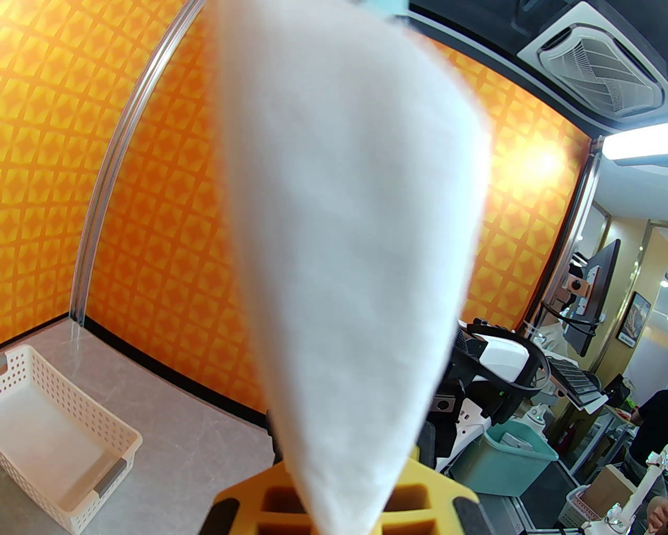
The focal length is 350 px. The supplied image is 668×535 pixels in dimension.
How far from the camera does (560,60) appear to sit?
1.433 m

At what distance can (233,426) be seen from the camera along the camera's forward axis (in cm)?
65.5

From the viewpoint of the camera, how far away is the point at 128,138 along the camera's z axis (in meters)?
0.634

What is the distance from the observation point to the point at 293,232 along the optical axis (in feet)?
0.124

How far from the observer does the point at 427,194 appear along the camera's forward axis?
39 millimetres

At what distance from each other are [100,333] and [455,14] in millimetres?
3049

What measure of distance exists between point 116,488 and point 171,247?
0.505m

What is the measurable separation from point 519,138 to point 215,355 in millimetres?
816

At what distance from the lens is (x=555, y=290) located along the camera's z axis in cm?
65.0

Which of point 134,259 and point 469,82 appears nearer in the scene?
point 469,82

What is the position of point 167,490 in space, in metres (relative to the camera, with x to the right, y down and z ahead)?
(-0.265, 0.330, 0.418)

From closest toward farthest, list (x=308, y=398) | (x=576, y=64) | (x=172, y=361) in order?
(x=308, y=398) → (x=172, y=361) → (x=576, y=64)

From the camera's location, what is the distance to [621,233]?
2648 mm

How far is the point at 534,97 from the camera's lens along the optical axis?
1.977 ft

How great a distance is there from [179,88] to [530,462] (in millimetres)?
1220

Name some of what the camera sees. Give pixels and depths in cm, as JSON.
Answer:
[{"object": "napkin", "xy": [355, 235], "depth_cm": 3.9}]

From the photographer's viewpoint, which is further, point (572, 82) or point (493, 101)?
point (572, 82)

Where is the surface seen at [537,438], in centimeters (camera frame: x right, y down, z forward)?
(58.0, 45.8, 80.2)
